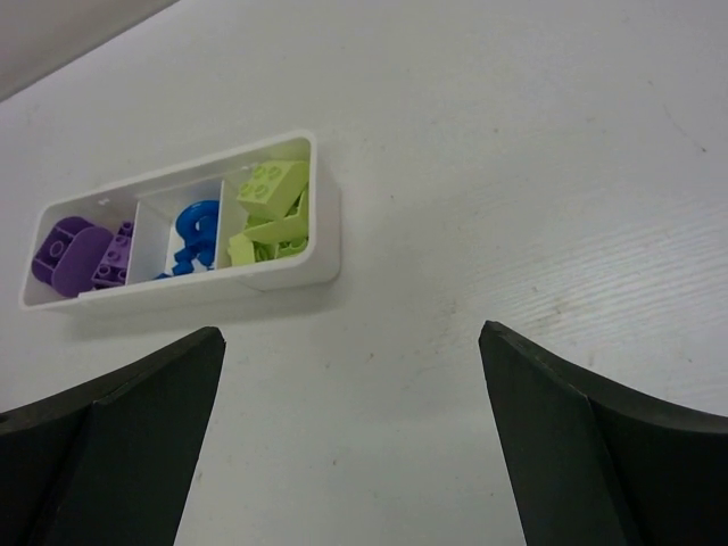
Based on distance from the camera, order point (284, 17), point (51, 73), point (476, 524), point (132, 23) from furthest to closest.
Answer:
point (51, 73), point (132, 23), point (284, 17), point (476, 524)

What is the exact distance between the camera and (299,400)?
0.313 m

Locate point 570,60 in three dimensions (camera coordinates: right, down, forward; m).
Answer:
(0.145, -0.152, 0.315)

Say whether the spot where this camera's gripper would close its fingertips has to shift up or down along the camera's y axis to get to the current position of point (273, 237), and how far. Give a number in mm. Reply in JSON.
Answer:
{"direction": "up", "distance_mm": 46}

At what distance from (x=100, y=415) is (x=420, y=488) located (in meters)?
0.227

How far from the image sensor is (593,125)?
11.62 inches

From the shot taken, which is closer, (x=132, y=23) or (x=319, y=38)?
(x=319, y=38)

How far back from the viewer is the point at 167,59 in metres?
0.489

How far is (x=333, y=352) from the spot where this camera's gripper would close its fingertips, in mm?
170

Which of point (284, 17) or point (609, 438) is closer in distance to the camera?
point (609, 438)

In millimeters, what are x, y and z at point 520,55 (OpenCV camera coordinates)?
(115, -164, 331)

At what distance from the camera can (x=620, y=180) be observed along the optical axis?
27.9cm

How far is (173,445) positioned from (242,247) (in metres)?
0.225

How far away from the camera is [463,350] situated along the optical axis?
0.283 m

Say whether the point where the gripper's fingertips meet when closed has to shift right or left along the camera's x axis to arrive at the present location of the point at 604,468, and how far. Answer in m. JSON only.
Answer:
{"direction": "right", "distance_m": 0.044}

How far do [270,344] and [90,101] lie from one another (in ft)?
1.326

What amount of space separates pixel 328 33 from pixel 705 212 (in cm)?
33.4

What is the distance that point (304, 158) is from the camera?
31.7cm

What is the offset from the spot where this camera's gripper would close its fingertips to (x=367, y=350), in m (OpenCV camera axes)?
(0.006, 0.032, 0.157)

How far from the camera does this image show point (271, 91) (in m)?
0.415

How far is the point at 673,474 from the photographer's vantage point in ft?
0.183

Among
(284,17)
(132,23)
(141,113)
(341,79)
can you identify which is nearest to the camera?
(341,79)

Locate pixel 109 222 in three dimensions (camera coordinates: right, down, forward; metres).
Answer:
(-0.235, -0.049, 0.408)

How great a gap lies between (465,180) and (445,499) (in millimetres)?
208

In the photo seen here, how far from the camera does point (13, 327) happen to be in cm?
45.2

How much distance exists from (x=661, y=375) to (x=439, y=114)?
0.229m

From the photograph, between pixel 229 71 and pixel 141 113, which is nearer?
pixel 229 71
